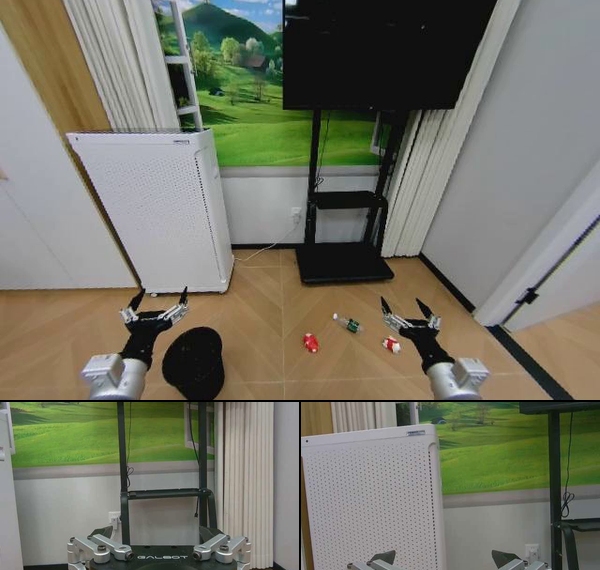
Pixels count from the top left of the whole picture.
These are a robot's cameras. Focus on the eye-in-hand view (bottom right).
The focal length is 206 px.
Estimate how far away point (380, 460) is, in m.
0.80
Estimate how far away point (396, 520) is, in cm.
81.7
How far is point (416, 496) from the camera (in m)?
0.80
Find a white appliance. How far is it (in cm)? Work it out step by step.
Position in the image: (370, 520)
Endpoints: (311, 535), (442, 521)
Apparent span = sqrt((442 - 311)^2 + (535 - 521)^2) = 132 px
Actual span: about 56.1 cm
Distance from the camera = focal length * actual span / apparent span = 206 * 56.1 / 132 = 87.5 cm
